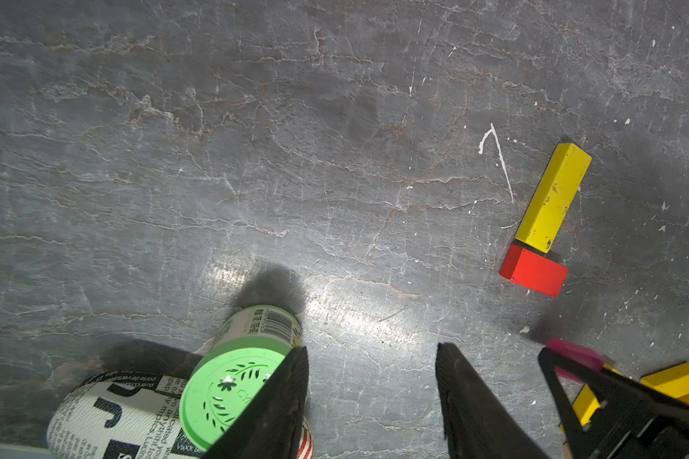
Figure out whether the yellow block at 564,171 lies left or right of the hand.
Right for the yellow block at 564,171.

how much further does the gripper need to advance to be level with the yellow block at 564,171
Roughly 15.5 cm ahead of the tips.

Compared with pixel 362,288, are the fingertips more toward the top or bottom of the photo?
The fingertips are closer to the bottom edge than pixel 362,288.

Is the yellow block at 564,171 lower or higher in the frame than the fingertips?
The yellow block at 564,171 is higher in the frame.

